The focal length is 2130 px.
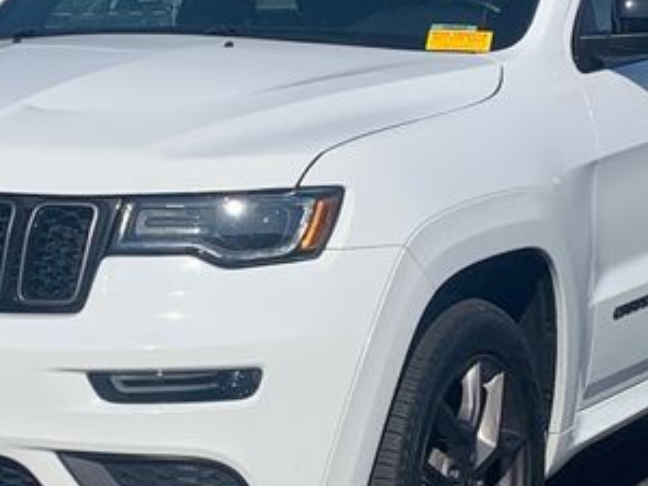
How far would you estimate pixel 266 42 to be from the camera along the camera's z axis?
5.35 metres

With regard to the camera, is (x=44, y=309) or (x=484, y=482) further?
(x=484, y=482)

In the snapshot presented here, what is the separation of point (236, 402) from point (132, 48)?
149 cm

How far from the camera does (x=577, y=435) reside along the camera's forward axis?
5.23 meters

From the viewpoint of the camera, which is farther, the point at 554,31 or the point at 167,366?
the point at 554,31

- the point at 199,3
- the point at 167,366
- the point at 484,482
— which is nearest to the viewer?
the point at 167,366

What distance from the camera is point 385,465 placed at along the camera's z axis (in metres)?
4.27

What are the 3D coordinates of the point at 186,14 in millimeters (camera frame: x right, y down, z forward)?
(-370, -618, 5736)

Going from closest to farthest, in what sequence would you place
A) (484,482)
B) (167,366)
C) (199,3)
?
(167,366) → (484,482) → (199,3)

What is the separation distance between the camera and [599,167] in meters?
5.16

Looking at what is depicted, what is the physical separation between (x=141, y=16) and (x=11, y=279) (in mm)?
1836

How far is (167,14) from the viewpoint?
18.9 ft

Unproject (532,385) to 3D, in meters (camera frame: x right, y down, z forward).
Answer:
(0.47, 0.32, 4.81)

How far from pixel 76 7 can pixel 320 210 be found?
210cm

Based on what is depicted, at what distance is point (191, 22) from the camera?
5.68 m

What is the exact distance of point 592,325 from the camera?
17.1ft

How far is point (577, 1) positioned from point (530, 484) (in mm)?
1277

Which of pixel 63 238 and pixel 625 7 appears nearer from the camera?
pixel 63 238

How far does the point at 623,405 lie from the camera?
554 cm

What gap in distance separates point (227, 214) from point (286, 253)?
0.44ft

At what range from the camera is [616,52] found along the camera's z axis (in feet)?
17.6

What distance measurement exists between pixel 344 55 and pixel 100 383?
145 cm

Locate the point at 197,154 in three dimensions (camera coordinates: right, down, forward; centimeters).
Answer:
(-25, -17, 412)
